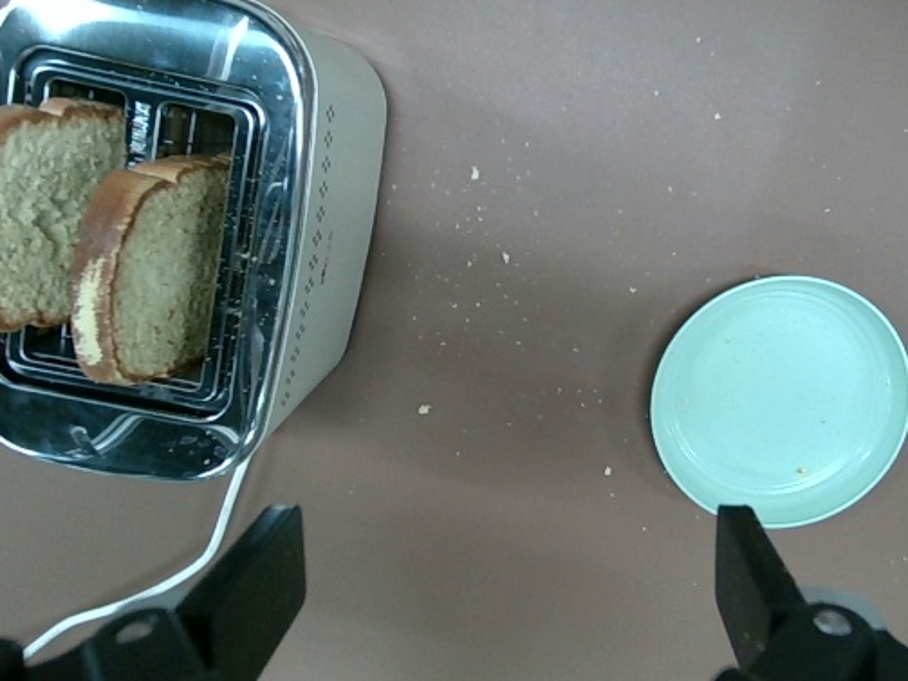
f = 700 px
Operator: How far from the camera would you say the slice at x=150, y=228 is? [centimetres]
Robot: 30.4 centimetres
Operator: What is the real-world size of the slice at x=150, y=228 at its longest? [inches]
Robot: 4.0 inches
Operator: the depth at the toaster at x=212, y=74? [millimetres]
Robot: 321 millimetres
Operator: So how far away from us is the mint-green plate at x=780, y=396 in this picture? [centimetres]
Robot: 53.9 centimetres
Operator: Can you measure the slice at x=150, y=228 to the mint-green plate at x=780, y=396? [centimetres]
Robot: 43.9 centimetres
